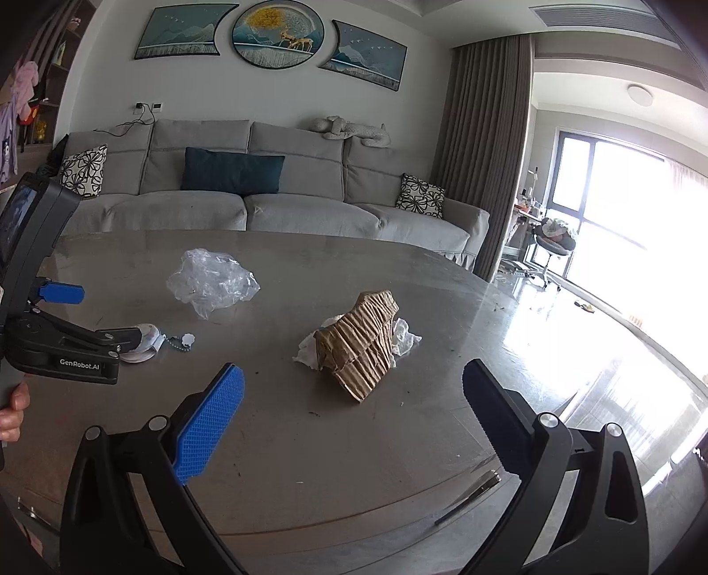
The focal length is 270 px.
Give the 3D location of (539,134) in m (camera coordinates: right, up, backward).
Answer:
(2.764, 2.310, -2.825)

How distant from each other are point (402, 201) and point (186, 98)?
75.33 inches

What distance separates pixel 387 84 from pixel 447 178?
1.07 metres

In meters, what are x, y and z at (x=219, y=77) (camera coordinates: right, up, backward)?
(-1.025, 1.632, -1.405)

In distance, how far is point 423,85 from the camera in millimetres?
2071

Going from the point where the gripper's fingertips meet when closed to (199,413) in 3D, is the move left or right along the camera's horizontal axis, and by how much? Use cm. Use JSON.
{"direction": "left", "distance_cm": 5.0}

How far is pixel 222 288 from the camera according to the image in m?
0.29

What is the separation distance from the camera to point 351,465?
16.7 centimetres

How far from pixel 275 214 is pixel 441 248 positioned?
3.610ft

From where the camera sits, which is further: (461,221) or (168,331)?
(461,221)

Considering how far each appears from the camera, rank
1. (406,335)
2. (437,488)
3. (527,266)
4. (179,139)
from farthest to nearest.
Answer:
(527,266), (179,139), (406,335), (437,488)

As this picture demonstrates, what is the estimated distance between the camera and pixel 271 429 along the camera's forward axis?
0.18 metres

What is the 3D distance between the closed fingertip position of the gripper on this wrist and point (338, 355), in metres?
0.09

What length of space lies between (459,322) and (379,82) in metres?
2.44

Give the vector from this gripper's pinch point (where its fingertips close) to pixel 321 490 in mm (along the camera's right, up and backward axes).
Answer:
(-22, -96, -14)

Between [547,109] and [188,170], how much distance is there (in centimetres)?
452.5

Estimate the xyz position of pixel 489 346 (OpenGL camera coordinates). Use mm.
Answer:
(200, -83, -358)

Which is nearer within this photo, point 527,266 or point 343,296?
point 343,296

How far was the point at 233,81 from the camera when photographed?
4.831 ft

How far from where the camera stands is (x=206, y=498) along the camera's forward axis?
114 millimetres

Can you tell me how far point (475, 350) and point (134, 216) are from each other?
1.40 meters

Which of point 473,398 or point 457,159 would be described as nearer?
point 473,398

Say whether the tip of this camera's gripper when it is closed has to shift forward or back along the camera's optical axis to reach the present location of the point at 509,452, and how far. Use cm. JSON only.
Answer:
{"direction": "back", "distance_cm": 6.6}

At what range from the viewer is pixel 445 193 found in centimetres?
237.6

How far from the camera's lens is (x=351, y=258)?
0.61m

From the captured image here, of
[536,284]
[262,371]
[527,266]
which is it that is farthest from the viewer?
[527,266]

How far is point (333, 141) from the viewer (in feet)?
6.09
